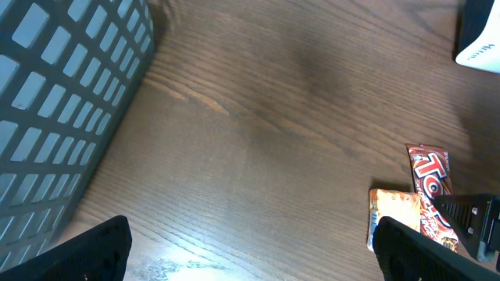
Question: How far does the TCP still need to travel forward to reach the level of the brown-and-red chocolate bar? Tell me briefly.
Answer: Close to 0.221m.

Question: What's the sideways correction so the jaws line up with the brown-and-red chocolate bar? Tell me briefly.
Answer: Best guess: 0.238m to the right.

